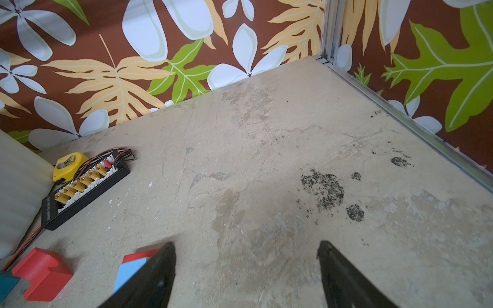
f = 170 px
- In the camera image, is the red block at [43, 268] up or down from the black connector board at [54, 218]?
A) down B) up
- A)
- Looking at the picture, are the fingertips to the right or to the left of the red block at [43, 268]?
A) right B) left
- A)
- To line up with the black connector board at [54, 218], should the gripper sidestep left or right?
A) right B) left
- B)
